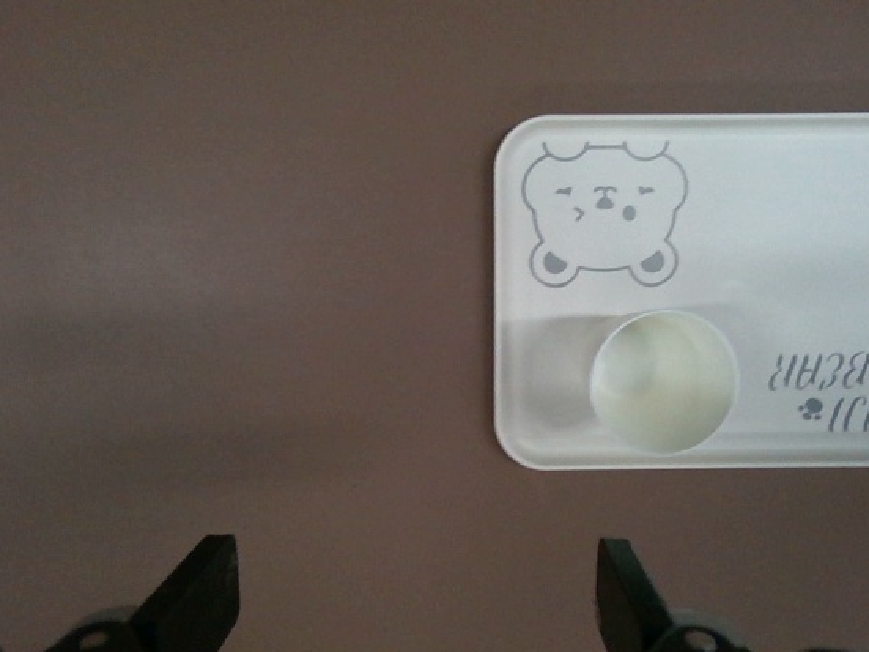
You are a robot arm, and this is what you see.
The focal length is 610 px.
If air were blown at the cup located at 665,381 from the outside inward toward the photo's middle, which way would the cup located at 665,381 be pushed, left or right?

left

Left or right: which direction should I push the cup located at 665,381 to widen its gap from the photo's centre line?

right

